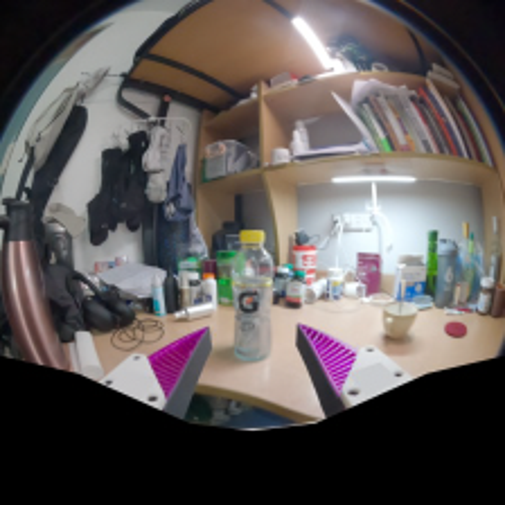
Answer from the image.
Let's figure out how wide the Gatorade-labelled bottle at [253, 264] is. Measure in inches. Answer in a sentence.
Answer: It's about 2.3 in across.
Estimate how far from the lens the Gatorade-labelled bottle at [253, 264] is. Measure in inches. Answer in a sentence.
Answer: It's roughly 12.5 in from the lens.
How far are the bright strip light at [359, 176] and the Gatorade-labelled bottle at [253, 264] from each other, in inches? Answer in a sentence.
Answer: I'd say 19.1 in.
